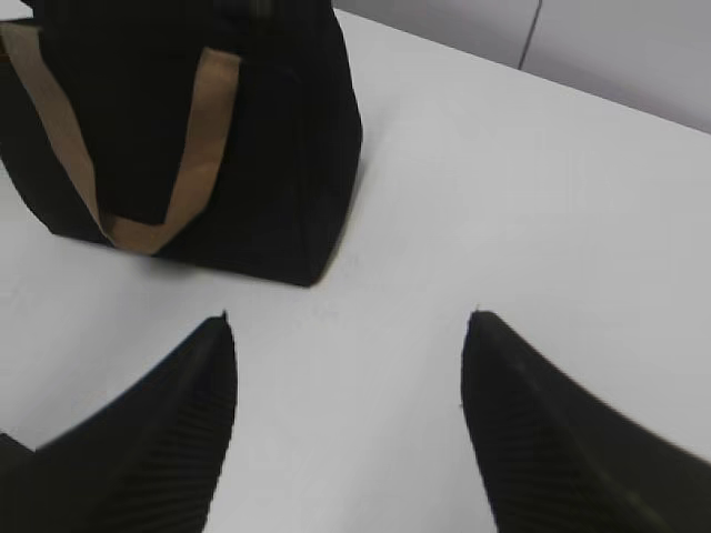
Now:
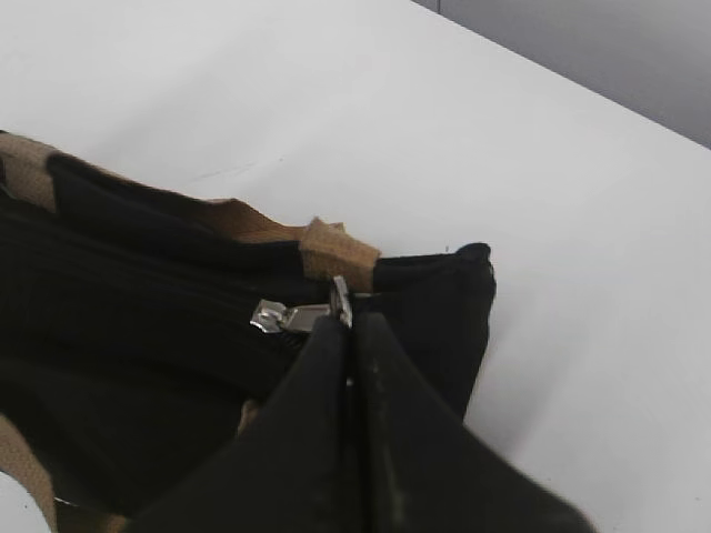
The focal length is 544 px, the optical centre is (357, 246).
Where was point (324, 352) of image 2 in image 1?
on the gripper
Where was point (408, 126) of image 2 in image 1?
hidden
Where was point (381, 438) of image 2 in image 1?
on the gripper
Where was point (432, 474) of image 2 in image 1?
on the gripper
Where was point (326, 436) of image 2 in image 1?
on the gripper
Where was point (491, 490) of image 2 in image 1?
on the gripper
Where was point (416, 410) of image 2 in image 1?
on the gripper
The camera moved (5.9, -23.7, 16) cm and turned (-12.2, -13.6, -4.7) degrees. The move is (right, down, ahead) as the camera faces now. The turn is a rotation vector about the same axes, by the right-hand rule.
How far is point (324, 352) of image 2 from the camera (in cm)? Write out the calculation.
Same point in image 1: it moves with the camera, so can't triangulate
Depth ≈ 9.8 cm
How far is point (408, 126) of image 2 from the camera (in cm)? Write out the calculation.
Same point in image 1: hidden, so can't triangulate
Depth ≈ 37.0 cm
